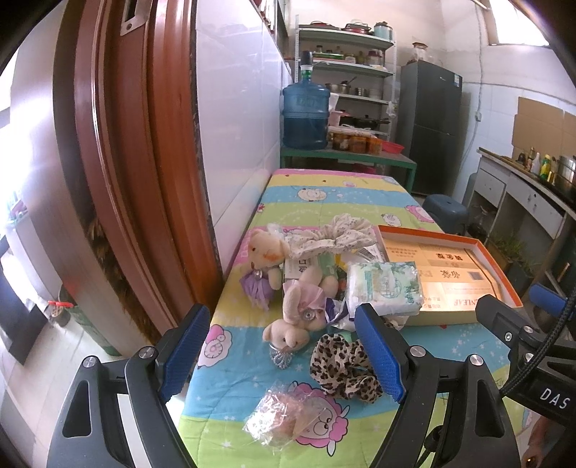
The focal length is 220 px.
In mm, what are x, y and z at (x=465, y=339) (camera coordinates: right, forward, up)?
(279, 234, -143)

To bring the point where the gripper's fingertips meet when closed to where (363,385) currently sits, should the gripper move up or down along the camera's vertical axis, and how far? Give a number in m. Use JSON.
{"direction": "down", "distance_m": 0.102}

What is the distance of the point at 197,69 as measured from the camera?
201 millimetres

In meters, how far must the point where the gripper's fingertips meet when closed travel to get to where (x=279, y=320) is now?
0.128

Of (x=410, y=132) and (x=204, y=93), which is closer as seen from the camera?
(x=204, y=93)

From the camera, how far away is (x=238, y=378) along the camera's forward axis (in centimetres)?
22.0

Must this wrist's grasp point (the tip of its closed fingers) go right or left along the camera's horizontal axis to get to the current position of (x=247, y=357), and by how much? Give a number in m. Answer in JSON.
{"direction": "left", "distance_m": 0.044}

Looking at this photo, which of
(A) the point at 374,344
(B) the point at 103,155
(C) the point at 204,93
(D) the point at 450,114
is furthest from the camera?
(D) the point at 450,114

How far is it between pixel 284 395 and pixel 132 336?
0.498 metres

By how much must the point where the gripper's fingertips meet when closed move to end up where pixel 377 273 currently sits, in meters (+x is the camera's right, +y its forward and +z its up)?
(0.095, 0.080, 0.007)

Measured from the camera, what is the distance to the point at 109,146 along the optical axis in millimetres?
168

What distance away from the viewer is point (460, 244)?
0.421m

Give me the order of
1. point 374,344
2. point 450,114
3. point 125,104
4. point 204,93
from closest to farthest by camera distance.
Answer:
1. point 374,344
2. point 125,104
3. point 204,93
4. point 450,114

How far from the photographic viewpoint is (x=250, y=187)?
55.1 cm

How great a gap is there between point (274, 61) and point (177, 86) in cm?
84.9

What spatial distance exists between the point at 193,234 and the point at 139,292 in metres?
0.161

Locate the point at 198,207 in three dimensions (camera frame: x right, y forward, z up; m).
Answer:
(-0.116, 0.285, 0.054)

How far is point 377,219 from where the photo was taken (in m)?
0.531

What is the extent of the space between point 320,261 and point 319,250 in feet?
0.114

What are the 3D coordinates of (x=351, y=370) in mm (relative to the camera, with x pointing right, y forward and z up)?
(67, 191, -124)

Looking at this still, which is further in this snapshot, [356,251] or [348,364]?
[356,251]

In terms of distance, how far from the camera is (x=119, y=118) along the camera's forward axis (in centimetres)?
15.5

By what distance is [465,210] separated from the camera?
989mm

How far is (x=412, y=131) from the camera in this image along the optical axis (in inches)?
68.40

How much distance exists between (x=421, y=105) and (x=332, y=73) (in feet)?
3.300

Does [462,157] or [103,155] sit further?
[462,157]

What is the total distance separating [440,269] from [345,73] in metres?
2.470
